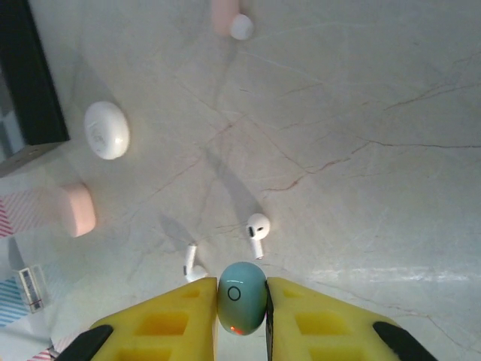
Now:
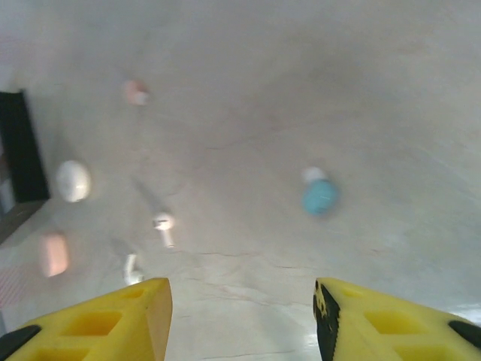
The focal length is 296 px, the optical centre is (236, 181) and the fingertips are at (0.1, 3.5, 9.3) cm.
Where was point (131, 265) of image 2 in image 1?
[193, 259]
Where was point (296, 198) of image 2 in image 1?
out of view
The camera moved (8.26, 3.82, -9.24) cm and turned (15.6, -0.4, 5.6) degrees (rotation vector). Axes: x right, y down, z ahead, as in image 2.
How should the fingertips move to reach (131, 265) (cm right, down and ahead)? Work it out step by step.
In image 1: (193, 259)
Lens distortion: small
With the camera's turn undone = (193, 259) rotated by (-15.6, 0.4, -5.6) degrees = (203, 359)
Shift in y = 359 - 265 = 94 px
Pixels from centre = 359 - 181 = 178 px
Depth = (focal length · move down - pixels from centre · move ahead) / shift = (296 · 3.82 - 178 · (-9.24)) / 94 = (1130.72 - (-1644.72)) / 94 = 2775.44 / 94 = 29.5 cm
Right of the camera = (x - centre x) · depth / focal length = (131 - 236) · 29.5 / 296 = -10.5 cm
Down from the camera = (y - centre y) · depth / focal length = (265 - 181) · 29.5 / 296 = 8.4 cm
From the fingertips = (right, down, depth) - fingertips = (-10.5, 8.4, 29.5) - (0.1, 3.5, 9.3) = (-10.6, 4.9, 20.2) cm
Would closing now pinch that exact spot? no
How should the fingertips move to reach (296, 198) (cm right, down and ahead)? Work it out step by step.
In image 1: out of view, so can't triangulate
Estimated depth ≈ 18.8 cm
Right of the camera = (x - centre x) · depth / focal length = (296 - 236) · 18.8 / 296 = 3.8 cm
Down from the camera = (y - centre y) · depth / focal length = (198 - 181) · 18.8 / 296 = 1.1 cm
From the fingertips = (right, down, depth) - fingertips = (3.8, 1.1, 18.8) - (0.1, 3.5, 9.3) = (3.7, -2.4, 9.5) cm
Would closing now pinch that exact spot? no
